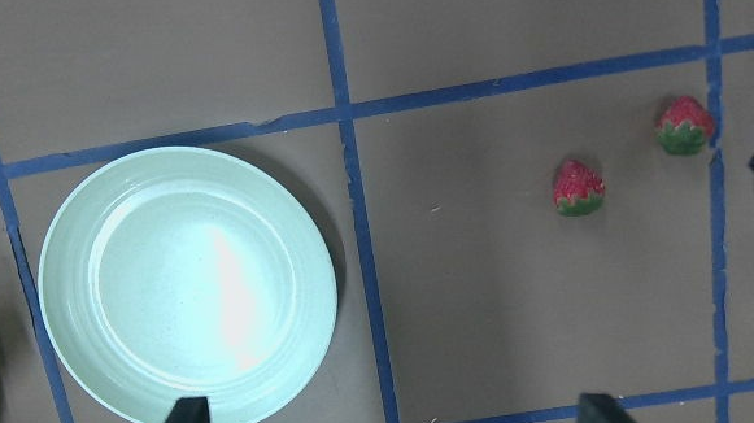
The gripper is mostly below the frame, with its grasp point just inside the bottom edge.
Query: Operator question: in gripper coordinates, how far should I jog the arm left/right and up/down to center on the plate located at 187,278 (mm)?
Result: It's 129mm to the left and 28mm down.
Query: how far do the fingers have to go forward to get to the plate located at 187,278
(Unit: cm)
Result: 25.8cm forward.
